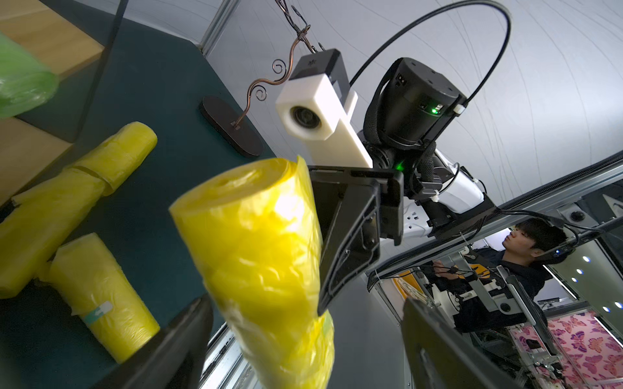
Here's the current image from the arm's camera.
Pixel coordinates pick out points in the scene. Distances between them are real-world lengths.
distance the spot at (559, 235) to the spot at (397, 138) = 143.2 cm
farther from camera (the spot at (167, 347) vs the spot at (155, 24)) = The spot at (155, 24)
the spot at (559, 235) distance to camera = 105.6 cm
distance between the spot at (98, 303) and the spot at (155, 24) = 75.8 cm
